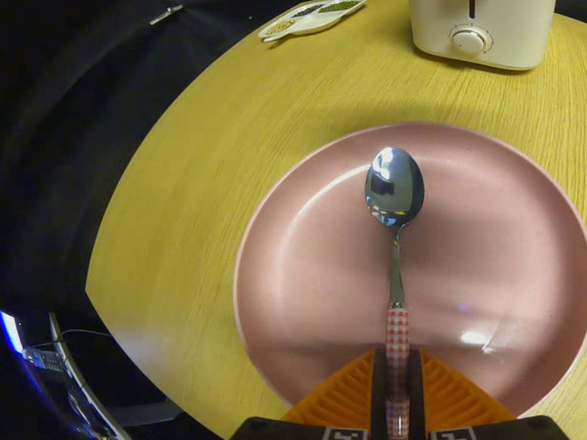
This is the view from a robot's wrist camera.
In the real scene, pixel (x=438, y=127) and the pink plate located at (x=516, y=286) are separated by twelve centimetres, point to point.
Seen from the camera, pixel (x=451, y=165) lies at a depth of fifteen centimetres.
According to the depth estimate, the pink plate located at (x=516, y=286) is eleven centimetres from the camera.
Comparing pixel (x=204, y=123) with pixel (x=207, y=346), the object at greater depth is pixel (x=204, y=123).
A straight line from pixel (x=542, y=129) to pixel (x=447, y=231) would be thirteen centimetres long.
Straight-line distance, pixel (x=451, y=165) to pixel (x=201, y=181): twenty-three centimetres.
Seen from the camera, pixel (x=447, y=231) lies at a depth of fourteen centimetres.
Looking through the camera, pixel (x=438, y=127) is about fourteen centimetres away.
